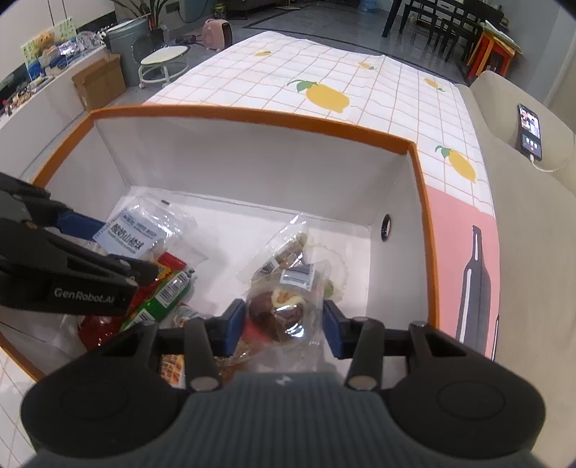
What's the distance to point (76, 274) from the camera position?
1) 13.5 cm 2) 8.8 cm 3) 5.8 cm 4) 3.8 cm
2
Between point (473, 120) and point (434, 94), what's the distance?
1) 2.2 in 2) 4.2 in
2
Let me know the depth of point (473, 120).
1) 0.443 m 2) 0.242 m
1
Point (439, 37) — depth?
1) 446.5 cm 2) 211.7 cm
2
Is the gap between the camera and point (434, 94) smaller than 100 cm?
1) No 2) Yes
2
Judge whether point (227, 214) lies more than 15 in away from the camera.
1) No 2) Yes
1
